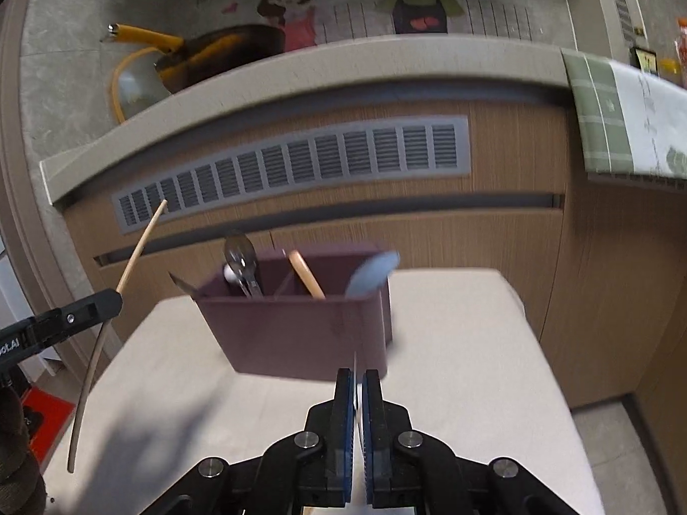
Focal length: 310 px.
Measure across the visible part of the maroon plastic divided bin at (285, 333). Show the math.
Actual size ≈ 12.1 cm
Edges: (288, 260), (299, 377)
Apparent size = sqrt((299 - 288)^2 + (377 - 260)^2) = 118 px
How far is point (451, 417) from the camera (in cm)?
24.3
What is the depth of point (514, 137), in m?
0.329
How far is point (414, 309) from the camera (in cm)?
37.7
